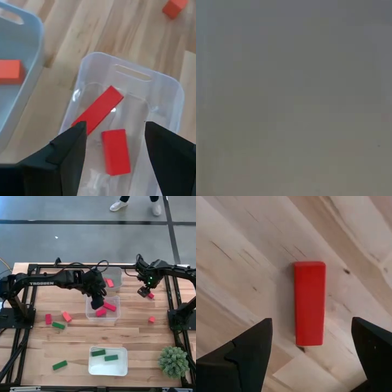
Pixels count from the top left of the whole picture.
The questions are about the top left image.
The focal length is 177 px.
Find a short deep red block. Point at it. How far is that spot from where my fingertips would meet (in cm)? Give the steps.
Where the fingertips would meet: at (119, 130), depth ≈ 11.0 cm
Short deep red block: at (116, 151), depth ≈ 24.7 cm
Ahead = object depth - fingertip depth = 24.7 - 11.0 = 13.7 cm
Right of the fingertips ≈ 0.9 cm
Down from the fingertips ≈ 5.4 cm
Total distance = √(ahead² + right² + down²) = √(13.7² + 0.9² + 5.4²) = 14.8 cm
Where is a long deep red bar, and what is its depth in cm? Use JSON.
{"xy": [97, 110], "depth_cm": 26.9}
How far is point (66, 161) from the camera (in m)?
0.06
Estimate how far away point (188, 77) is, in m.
0.34
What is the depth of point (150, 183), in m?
0.28
